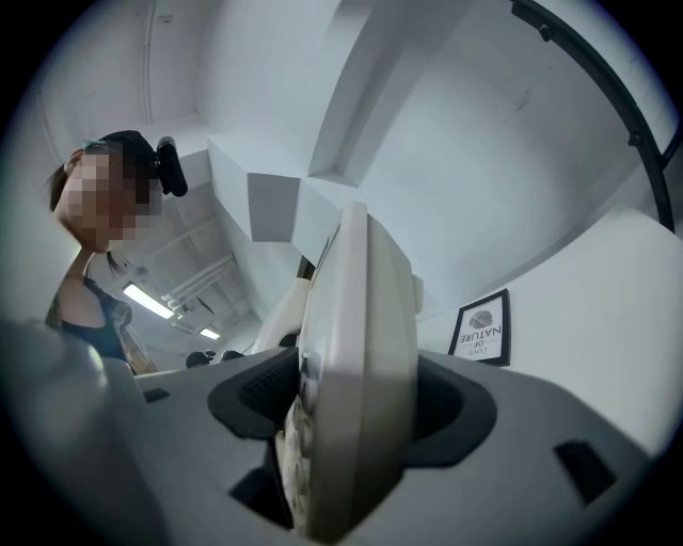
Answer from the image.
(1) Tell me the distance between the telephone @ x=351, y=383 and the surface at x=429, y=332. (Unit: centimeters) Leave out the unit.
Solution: 53.8
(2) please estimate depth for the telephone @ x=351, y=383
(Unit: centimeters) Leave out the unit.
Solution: 5.2
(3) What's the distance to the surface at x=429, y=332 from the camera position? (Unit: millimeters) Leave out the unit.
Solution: 482
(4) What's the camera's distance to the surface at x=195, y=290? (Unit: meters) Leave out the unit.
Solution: 2.016
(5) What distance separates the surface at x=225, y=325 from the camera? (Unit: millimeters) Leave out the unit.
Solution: 3996
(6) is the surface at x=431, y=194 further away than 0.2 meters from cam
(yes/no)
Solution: yes
